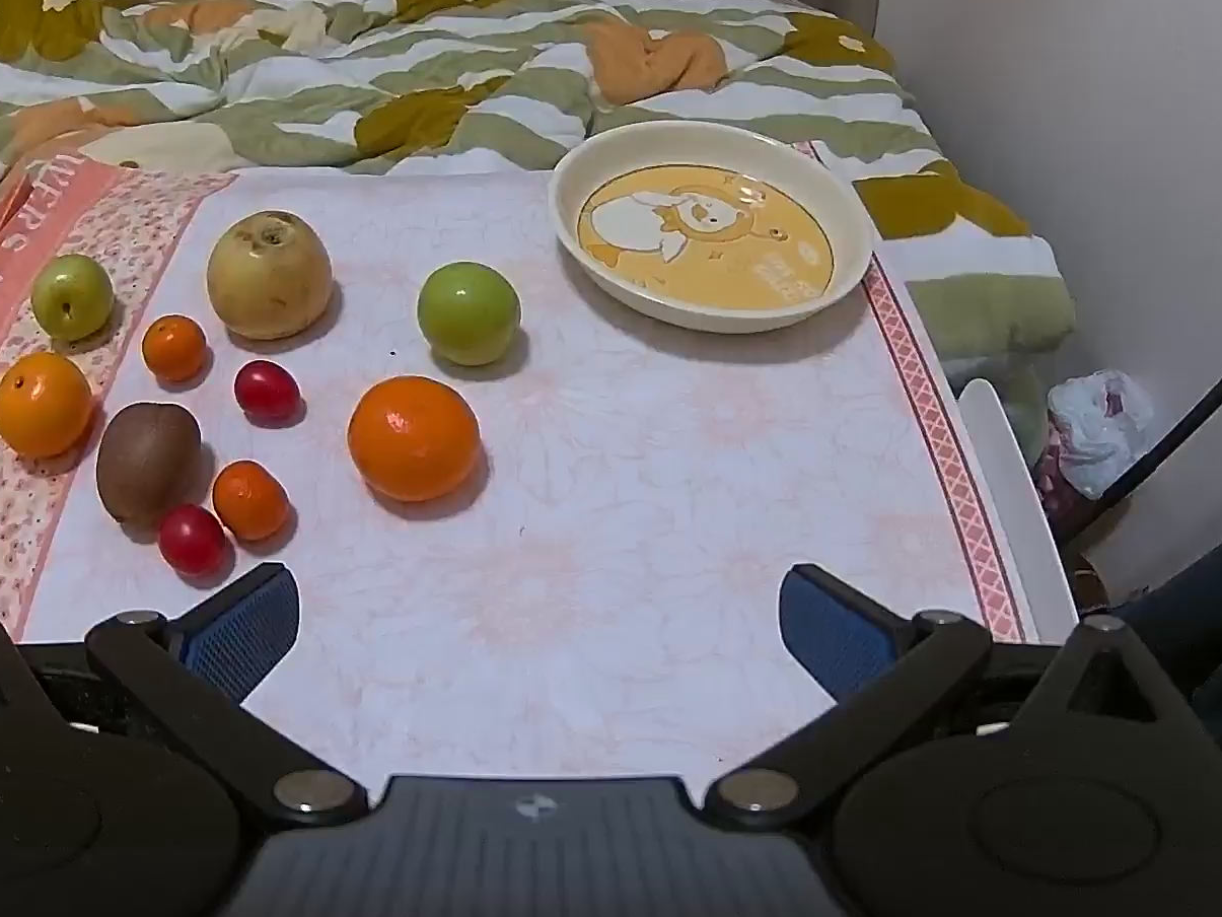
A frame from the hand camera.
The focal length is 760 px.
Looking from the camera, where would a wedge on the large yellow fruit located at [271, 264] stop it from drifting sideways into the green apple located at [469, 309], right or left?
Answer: right
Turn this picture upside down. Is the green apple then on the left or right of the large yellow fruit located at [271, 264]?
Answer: left
